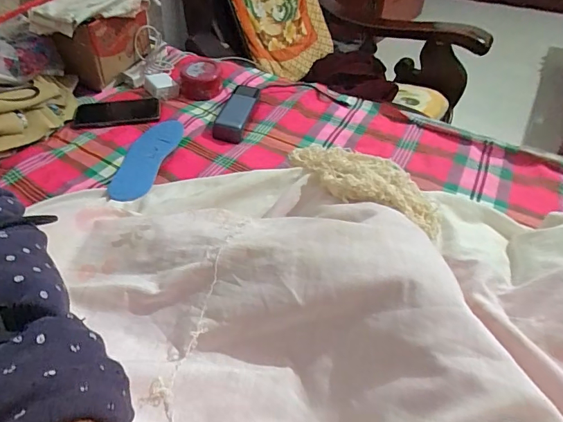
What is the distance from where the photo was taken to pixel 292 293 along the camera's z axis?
341 mm

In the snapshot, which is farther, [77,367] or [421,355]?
[421,355]

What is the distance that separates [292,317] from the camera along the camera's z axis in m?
0.341

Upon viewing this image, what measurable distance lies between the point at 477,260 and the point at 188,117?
531 millimetres

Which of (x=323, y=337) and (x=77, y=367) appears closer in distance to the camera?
(x=77, y=367)

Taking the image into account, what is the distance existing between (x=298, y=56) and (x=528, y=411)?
1222mm

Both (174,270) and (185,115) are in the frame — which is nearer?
(174,270)

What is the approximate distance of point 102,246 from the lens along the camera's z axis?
0.402 metres

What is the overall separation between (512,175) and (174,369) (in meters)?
0.640

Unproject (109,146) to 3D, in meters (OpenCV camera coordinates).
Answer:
(-0.302, -0.113, 0.683)

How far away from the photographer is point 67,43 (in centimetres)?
77.7

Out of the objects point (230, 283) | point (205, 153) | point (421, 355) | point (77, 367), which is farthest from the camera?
point (205, 153)

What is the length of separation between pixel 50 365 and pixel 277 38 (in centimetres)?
129.1

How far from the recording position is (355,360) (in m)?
0.339

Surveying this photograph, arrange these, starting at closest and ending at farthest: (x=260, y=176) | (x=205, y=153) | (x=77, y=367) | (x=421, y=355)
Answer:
(x=77, y=367)
(x=421, y=355)
(x=260, y=176)
(x=205, y=153)

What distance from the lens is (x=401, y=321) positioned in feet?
1.095

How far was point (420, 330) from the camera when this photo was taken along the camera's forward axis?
0.325m

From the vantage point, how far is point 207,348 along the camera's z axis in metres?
0.341

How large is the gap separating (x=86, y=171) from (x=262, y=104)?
14.37 inches

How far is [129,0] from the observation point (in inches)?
30.92

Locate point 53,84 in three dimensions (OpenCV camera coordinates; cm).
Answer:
(-46.2, -25.5, 76.7)

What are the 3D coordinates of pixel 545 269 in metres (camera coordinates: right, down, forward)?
(0.287, 0.061, 0.501)

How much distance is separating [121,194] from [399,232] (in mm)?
385
